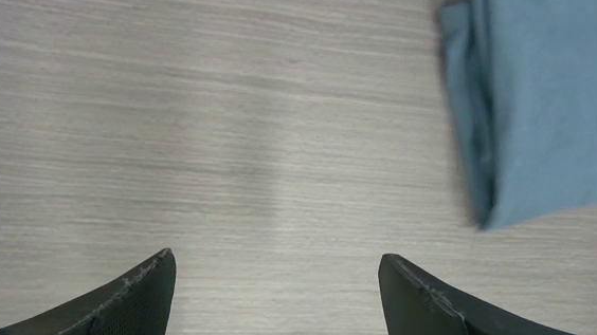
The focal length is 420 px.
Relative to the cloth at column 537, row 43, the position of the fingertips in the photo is lower.
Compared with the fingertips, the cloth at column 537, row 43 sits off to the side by 8 inches right.
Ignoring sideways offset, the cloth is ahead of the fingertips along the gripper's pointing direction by 8 inches.
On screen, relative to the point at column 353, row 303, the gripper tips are higher.
